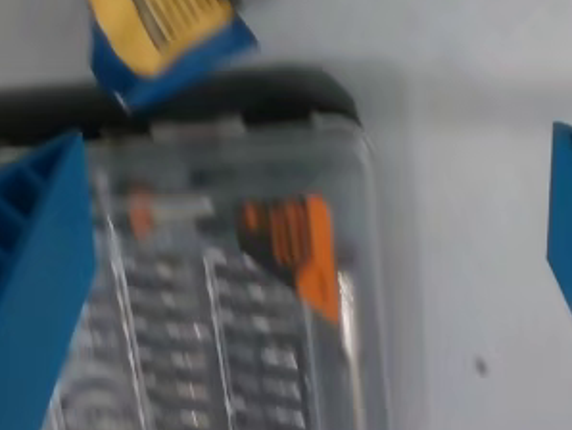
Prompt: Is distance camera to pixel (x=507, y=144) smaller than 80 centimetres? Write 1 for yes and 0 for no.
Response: 1

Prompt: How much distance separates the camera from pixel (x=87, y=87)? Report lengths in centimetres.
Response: 32.3

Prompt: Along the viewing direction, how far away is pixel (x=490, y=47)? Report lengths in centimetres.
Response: 31.6

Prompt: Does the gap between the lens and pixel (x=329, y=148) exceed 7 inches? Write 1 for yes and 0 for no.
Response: 1

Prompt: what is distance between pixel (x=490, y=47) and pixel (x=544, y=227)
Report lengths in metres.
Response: 0.059

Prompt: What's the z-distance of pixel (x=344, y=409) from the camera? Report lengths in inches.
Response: 13.5

